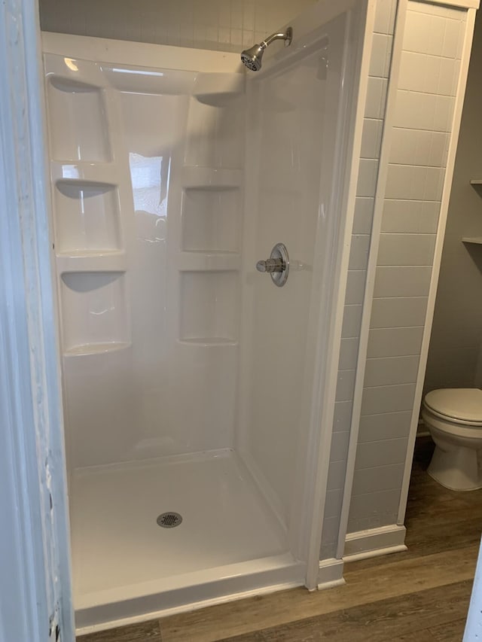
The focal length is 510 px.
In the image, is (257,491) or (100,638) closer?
(100,638)

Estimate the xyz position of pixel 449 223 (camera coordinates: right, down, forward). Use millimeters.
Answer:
(1027, -483, 2533)

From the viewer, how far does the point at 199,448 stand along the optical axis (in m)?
2.42

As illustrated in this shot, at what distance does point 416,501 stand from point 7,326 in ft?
6.99

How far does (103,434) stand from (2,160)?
1943 mm

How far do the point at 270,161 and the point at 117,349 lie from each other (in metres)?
1.00

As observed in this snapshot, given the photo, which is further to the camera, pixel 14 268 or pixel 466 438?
pixel 466 438

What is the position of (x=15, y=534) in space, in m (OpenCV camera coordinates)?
(-0.24, 0.23, 0.55)

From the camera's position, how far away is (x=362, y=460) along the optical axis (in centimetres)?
179

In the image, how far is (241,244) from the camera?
2242mm

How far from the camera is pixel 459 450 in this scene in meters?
2.31

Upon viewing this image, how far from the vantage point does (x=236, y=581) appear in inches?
65.8

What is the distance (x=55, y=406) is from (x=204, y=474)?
1820 millimetres

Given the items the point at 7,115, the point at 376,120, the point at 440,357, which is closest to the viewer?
the point at 7,115

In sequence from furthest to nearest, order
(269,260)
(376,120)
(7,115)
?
(269,260) > (376,120) > (7,115)

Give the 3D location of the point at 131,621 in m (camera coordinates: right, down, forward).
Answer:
(-0.33, 0.92, 1.57)

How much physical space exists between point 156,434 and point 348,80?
1.66 meters

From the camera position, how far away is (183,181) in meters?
2.11

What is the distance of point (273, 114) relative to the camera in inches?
75.4

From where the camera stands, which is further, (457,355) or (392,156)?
(457,355)

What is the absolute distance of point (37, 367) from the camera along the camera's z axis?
538 mm

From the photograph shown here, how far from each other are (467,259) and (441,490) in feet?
3.76

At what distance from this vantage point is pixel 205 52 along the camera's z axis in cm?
199
